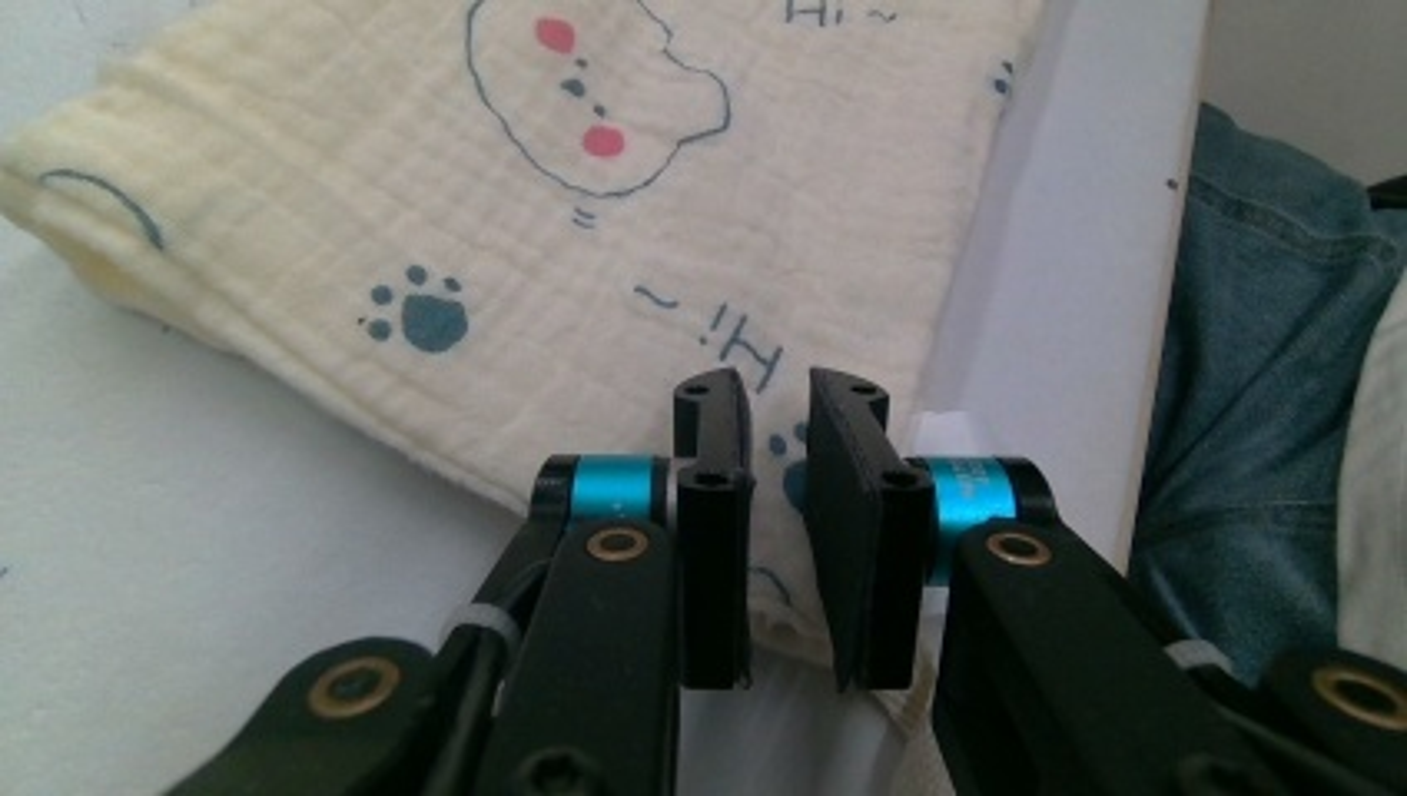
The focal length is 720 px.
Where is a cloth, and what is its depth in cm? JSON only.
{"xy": [549, 250], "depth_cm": 13.1}
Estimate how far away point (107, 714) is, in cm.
9.2
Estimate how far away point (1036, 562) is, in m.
0.067
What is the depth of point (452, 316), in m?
0.120
